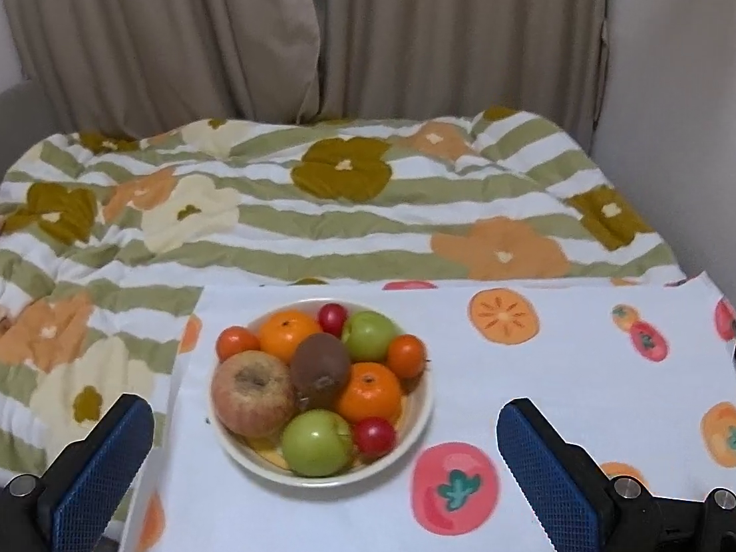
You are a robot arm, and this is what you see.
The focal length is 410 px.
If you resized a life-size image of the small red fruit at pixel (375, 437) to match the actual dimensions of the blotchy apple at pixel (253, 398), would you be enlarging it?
Yes.
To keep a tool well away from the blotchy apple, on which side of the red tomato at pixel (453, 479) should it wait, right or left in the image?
Right.
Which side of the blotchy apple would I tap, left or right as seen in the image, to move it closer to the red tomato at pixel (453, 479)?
Left.
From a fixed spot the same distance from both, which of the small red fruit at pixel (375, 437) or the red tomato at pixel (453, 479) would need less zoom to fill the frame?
The red tomato.
